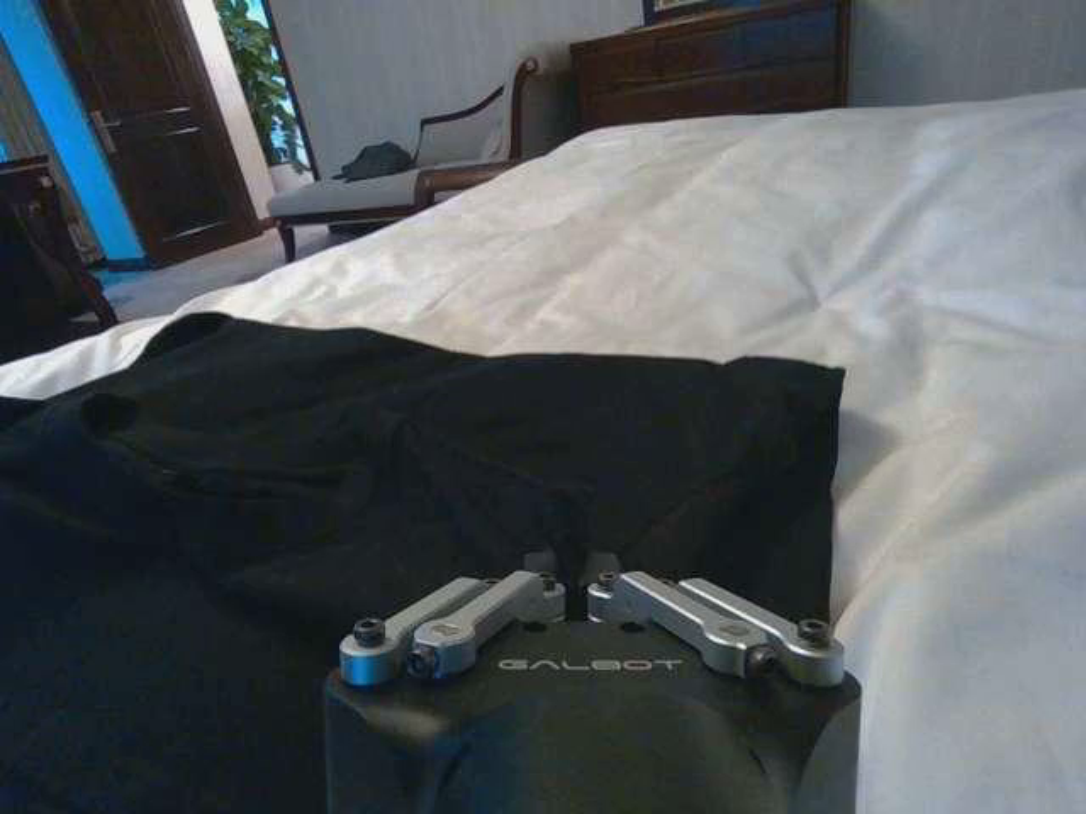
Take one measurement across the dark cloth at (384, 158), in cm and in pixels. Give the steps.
Real size ~ 42.0 cm
Edge pixels: (343, 165), (410, 154)
Size in pixels = sqrt((410 - 343)**2 + (165 - 154)**2) = 68 px
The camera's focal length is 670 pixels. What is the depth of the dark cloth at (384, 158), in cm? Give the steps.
Depth = focal length * real size / size in pixels = 670 * 42.0 / 68 = 413.8 cm
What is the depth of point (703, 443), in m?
0.31
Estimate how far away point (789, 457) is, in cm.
29.9
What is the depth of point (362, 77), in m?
3.96
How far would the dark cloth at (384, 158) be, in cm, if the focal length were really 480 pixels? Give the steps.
Depth = focal length * real size / size in pixels = 480 * 42.0 / 68 = 296.5 cm
